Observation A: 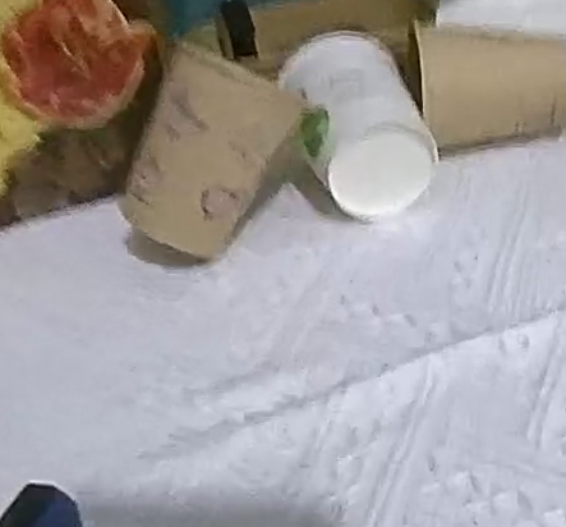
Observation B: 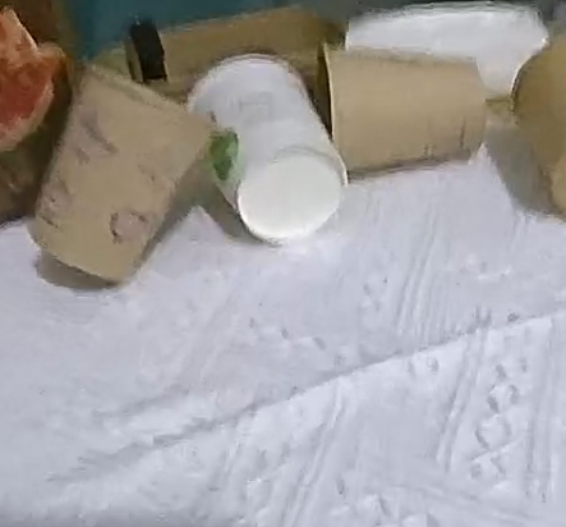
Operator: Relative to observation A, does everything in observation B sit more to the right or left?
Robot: Left.
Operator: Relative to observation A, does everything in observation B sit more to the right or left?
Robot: Left.
